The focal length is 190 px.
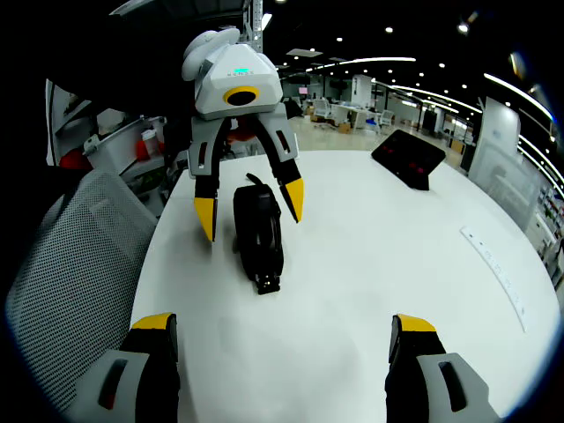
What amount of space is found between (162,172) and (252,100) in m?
1.285

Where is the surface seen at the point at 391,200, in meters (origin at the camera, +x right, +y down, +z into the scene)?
(0.225, -0.050, 0.341)

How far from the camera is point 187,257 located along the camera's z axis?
0.230 m

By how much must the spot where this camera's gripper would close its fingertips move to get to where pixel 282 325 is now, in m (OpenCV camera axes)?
(-0.005, 0.037, 0.037)

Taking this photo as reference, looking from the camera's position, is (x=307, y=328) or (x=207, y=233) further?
(x=207, y=233)

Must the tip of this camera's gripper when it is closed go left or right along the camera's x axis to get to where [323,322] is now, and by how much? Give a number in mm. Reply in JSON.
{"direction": "right", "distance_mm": 36}

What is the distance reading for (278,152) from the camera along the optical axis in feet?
0.590

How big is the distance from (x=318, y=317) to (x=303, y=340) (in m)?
0.029

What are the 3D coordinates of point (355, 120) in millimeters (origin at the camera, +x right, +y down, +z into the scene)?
(1610, -2330, 3486)

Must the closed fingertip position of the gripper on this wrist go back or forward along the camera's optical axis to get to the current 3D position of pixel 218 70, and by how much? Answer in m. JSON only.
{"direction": "back", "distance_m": 0.025}

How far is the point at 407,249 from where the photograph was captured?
0.235 metres

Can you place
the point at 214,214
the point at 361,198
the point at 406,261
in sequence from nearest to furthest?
the point at 214,214
the point at 406,261
the point at 361,198

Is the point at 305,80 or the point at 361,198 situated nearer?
the point at 361,198

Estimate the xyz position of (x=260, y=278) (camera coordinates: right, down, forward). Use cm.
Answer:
(-2.4, 5.6, 18.4)

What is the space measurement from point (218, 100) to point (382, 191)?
14.55 inches

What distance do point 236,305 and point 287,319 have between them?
5.6cm

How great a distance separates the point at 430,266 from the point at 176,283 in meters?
0.349

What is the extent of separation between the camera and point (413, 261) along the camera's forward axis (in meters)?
0.218

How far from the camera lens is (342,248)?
0.242m

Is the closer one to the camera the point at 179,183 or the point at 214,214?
the point at 214,214

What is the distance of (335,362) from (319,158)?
0.498m

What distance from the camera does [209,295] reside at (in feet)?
0.614

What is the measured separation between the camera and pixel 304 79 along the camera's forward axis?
4.424m

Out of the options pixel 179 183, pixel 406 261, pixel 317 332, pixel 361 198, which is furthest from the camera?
pixel 179 183

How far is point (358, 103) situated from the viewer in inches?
165.04

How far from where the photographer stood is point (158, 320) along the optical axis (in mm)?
82

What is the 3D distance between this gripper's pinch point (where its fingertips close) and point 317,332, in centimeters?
6.0
